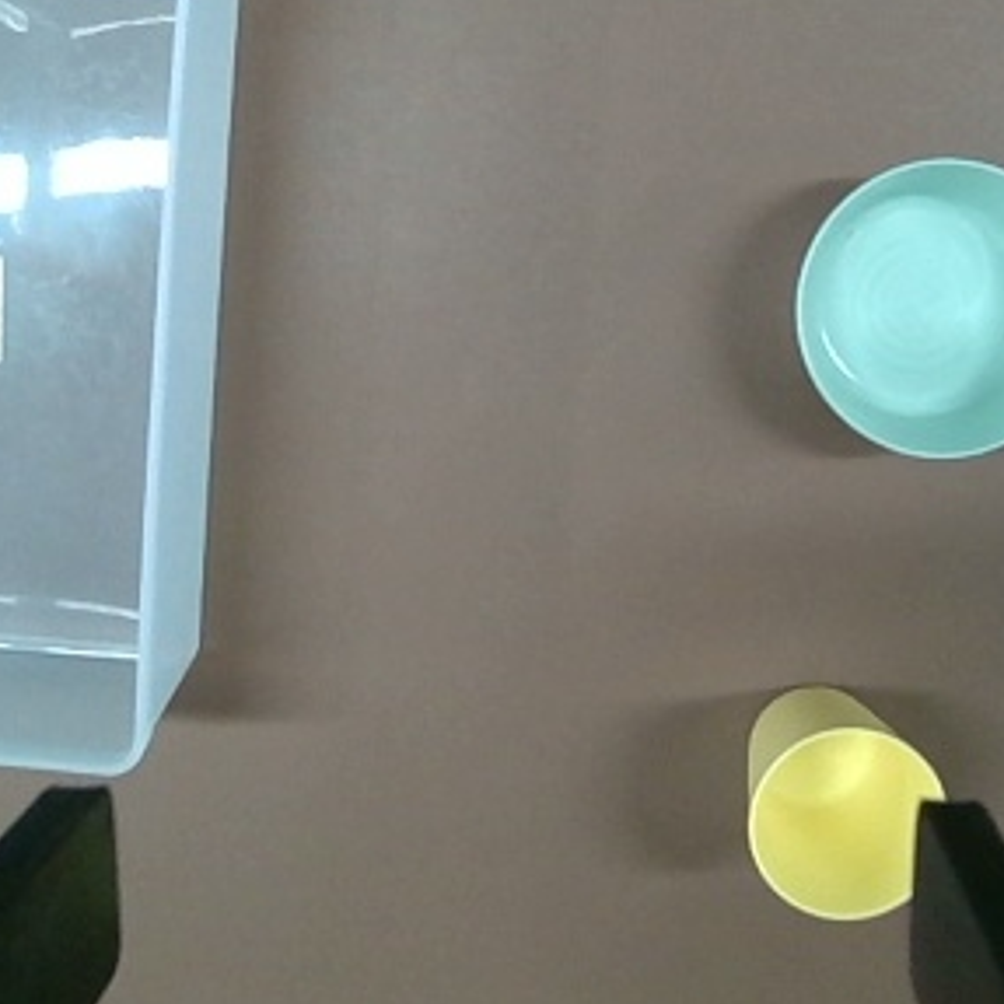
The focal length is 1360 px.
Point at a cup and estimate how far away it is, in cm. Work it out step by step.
Location: (844, 799)
Opposite edges: (796, 907), (867, 709)
Size in the image = √((867 - 796)² + (907 - 709)²) = 210 px
Actual size ≈ 8.0 cm
Depth = focal length × actual size / size in the image = 1360 × 8.0 / 210 = 51.8 cm
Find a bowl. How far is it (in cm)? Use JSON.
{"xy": [942, 309], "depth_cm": 58.5}
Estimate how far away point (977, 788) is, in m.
0.603
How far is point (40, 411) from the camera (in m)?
0.584
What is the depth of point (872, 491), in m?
0.592
